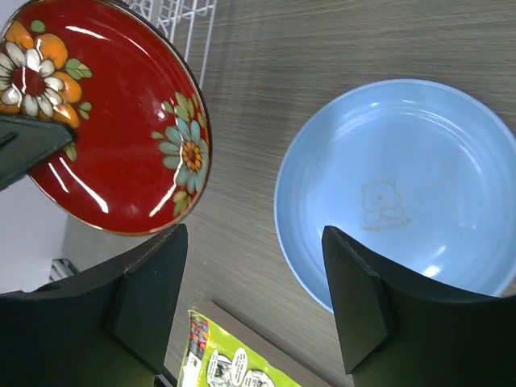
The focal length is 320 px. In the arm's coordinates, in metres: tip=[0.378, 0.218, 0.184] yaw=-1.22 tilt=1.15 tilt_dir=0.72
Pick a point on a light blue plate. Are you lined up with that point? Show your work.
Light blue plate: at (404, 163)
Going straight down, the gripper lands at: (372, 235)
Gap right in the image ≈ 0.030 m
Gap up in the image ≈ 0.058 m
Image right, in the arm's axes = (cos(yaw), sin(yaw)) = (cos(-1.22), sin(-1.22)) = (0.344, -0.939)
Image up, in the arm's axes = (-sin(yaw), cos(yaw)) = (0.939, 0.344)
Move = gap right × image right + gap up × image up = 0.030 × (0.344, -0.939) + 0.058 × (0.939, 0.344) = (0.065, -0.008) m
New position = tip + move = (0.378, 0.218) + (0.065, -0.008) = (0.443, 0.210) m
Distance to move = √(0.065² + (-0.008)²) = 0.065 m
Lined up (within 0.02 m)? 0.065 ≥ 0.02, so no
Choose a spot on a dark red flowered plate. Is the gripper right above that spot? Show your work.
Dark red flowered plate: at (85, 64)
Going straight down, the gripper lands at: (372, 235)
Gap right in the image ≈ -0.106 m
Gap up in the image ≈ 0.105 m
Image right, in the arm's axes = (cos(yaw), sin(yaw)) = (cos(-1.22), sin(-1.22)) = (0.344, -0.939)
Image up, in the arm's axes = (-sin(yaw), cos(yaw)) = (0.939, 0.344)
Move = gap right × image right + gap up × image up = -0.106 × (0.344, -0.939) + 0.105 × (0.939, 0.344) = (0.062, 0.136) m
New position = tip + move = (0.378, 0.218) + (0.062, 0.136) = (0.440, 0.354) m
Distance to move = √(0.062² + 0.136²) = 0.149 m
Lined up (within 0.02 m)? 0.149 ≥ 0.02, so no
